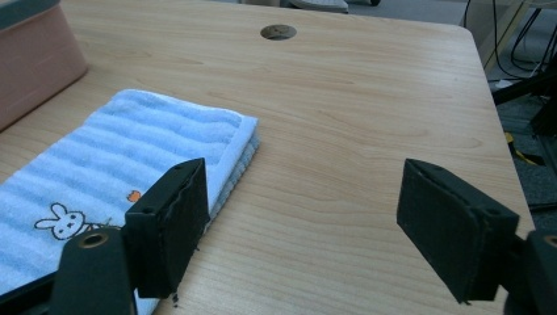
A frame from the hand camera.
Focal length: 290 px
Query: Please compare point x=459, y=78 and point x=178, y=162 and say which is nearer to the camera.
Result: Point x=178, y=162, by the look of it.
Query: Quick check: how far is point x=480, y=227 from point x=178, y=162, in millimeters?
Result: The distance is about 194 millimeters.
Query: Estimate the camera's range to point x=238, y=13. Answer in millimeters.
Result: Somewhere near 435 millimeters.
Query: Taking depth into account, what's the distance between point x=459, y=78 and point x=238, y=13, in millimeters?
Result: Just about 317 millimeters.
Query: From this vantage point, how far off is point x=29, y=108, in millimeters?
Result: Maybe 277 millimeters.
